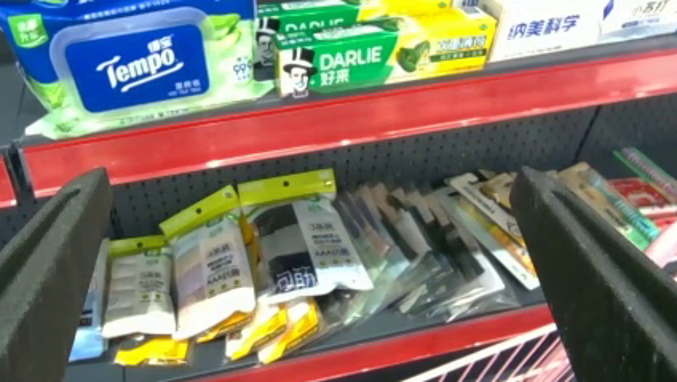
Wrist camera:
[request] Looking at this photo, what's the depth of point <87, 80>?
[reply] approximately 13.6 in
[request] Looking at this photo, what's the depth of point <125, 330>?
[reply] approximately 26.8 in
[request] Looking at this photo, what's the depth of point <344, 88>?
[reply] approximately 17.1 in
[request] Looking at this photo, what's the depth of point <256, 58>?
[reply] approximately 15.7 in
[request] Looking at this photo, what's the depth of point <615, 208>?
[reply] approximately 39.4 in
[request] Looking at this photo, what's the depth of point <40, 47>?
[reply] approximately 12.8 in
